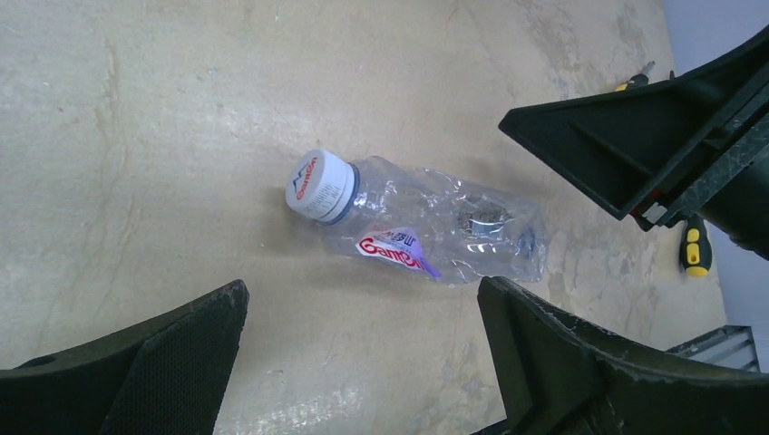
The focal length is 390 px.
**Is the cap at x=321, y=183's width under 70 mm? Answer yes or no.**
Yes.

**Checking: how far is the cap at x=321, y=183 from my camera right now? [mm] Answer in a sentence.**
The cap at x=321, y=183 lies at roughly 171 mm from the camera.

